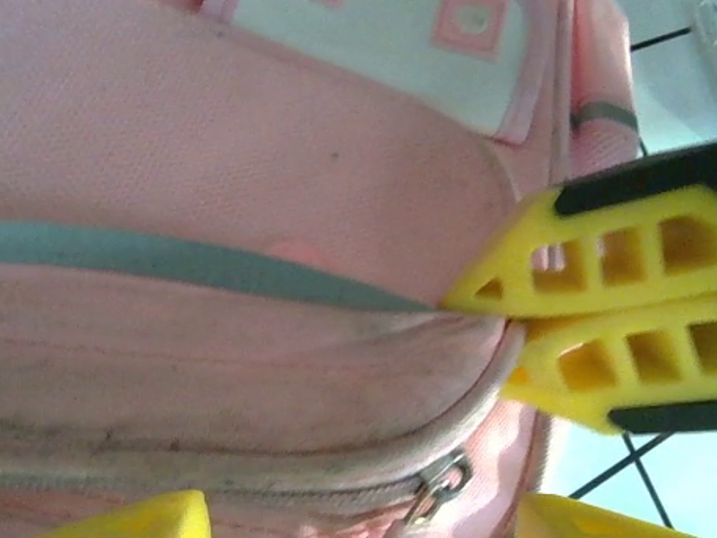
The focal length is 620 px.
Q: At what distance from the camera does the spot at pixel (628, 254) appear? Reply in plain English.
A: The camera's distance to the spot at pixel (628, 254) comes out to 121 mm.
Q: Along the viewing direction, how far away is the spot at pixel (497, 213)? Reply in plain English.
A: From the viewpoint of this photo, the spot at pixel (497, 213) is 191 mm away.
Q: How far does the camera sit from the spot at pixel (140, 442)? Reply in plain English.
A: Looking through the camera, the spot at pixel (140, 442) is about 122 mm away.
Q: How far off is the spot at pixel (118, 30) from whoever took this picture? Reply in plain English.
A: The camera is separated from the spot at pixel (118, 30) by 180 mm.
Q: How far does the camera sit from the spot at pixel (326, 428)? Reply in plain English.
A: Along the camera's viewing axis, the spot at pixel (326, 428) is 123 mm out.
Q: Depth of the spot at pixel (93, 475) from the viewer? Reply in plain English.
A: The camera sees the spot at pixel (93, 475) at a depth of 119 mm.
